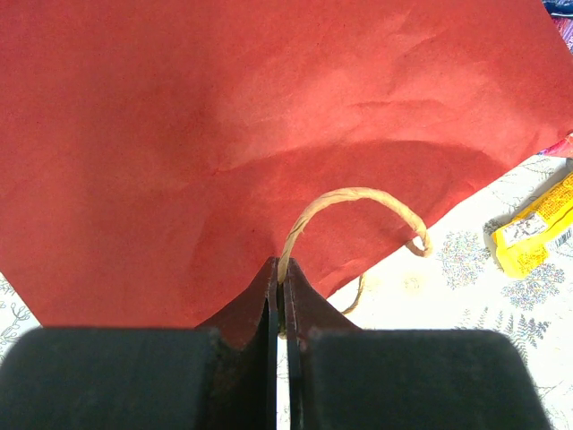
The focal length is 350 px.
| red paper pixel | (224, 116) |
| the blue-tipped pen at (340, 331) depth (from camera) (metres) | No blue-tipped pen in this image |
